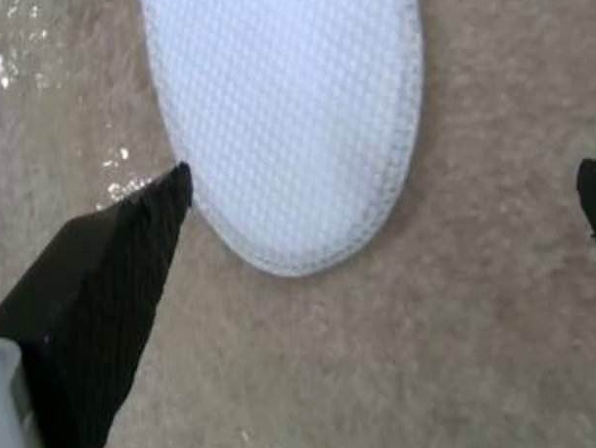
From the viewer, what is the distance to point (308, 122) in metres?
0.17

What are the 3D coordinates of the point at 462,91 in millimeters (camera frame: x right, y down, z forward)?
(53, -32, 146)

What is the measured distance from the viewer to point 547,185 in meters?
0.14

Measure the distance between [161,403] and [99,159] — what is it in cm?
8.6

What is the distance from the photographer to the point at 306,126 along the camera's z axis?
169 mm

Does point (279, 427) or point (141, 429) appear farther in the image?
point (141, 429)

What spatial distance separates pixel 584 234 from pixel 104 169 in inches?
7.71

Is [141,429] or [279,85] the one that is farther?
[141,429]

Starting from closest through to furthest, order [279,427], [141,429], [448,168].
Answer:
[448,168]
[279,427]
[141,429]

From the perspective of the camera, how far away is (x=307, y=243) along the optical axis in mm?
173

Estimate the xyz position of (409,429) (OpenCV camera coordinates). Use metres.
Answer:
(0.038, 0.052, 0.161)

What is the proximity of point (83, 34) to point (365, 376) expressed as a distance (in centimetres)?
17.2

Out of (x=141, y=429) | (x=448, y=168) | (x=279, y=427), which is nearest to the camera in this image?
(x=448, y=168)

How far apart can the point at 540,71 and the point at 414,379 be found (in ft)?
0.28

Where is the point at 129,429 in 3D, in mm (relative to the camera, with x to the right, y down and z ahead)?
(-74, 68, 226)

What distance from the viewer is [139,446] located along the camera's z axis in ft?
0.73

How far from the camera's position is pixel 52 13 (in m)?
0.24

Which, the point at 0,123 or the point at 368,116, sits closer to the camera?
the point at 368,116

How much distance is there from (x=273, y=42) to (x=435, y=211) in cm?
7.4

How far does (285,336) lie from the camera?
0.18 metres

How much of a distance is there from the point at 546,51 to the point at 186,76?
133mm

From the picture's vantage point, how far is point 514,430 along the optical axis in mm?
145

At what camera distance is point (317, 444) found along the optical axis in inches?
7.04
